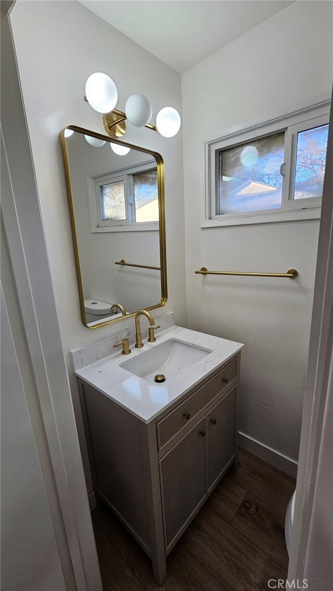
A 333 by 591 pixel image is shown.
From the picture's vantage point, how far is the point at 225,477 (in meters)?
1.49

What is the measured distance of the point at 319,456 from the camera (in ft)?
1.36

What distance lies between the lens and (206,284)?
1.64 metres

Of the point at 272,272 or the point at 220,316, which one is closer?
the point at 272,272

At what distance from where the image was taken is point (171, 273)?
1628 mm

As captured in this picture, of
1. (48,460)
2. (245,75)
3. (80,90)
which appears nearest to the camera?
(48,460)

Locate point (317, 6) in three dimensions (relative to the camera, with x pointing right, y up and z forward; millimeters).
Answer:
(630, 1209, 1012)

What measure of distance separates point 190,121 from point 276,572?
2.34m

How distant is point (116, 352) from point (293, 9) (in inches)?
70.3

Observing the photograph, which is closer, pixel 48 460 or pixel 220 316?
pixel 48 460

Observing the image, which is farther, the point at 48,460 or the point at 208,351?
the point at 208,351

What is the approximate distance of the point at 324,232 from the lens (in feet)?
1.21

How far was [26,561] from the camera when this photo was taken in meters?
0.64

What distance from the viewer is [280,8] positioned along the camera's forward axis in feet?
3.55

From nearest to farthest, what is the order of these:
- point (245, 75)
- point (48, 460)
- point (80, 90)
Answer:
1. point (48, 460)
2. point (80, 90)
3. point (245, 75)

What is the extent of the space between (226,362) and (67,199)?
1073 mm

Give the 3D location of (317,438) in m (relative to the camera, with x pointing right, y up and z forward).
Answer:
(0.26, -0.25, 0.42)

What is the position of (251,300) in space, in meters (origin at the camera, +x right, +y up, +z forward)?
(0.51, -0.03, 1.46)

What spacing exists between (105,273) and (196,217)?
73 cm

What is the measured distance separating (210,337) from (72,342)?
781 mm

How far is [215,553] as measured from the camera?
112 centimetres

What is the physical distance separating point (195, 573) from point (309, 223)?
5.46 ft

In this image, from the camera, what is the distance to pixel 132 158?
4.24 ft
